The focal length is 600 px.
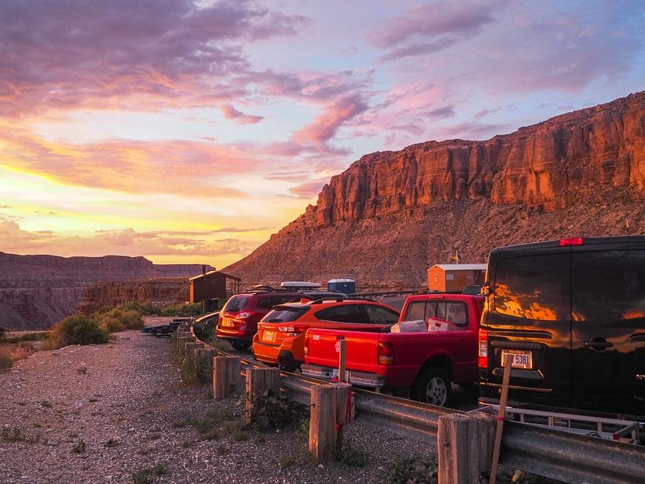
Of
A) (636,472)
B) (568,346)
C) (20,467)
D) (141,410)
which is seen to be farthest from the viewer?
(141,410)

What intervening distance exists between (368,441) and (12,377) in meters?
10.6

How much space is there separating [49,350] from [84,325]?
2.26m

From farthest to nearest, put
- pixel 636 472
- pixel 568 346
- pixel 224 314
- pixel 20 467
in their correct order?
pixel 224 314 > pixel 20 467 > pixel 568 346 > pixel 636 472

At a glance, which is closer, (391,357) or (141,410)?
(391,357)

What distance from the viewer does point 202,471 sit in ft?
21.1

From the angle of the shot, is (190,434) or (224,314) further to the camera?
(224,314)

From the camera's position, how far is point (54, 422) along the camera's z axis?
949 cm

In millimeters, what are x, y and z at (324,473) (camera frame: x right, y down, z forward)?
(20, 2312, 6000)

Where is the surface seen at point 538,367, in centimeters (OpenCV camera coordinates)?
(206, 120, 574)

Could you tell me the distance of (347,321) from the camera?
11.6 meters

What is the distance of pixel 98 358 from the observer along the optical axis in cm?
1796

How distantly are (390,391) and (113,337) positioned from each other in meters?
19.4

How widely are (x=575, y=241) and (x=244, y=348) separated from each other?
13.2 meters

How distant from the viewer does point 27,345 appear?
24787 mm

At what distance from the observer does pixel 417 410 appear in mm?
5351

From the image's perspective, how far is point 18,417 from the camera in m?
9.78

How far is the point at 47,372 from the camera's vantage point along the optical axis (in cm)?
1520

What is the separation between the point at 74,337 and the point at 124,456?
1712cm

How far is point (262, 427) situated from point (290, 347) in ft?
10.4

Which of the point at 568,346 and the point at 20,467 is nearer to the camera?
the point at 568,346

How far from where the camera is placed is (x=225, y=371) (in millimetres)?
10157

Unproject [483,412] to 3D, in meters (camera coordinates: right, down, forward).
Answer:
(1.36, 1.44, 5.08)
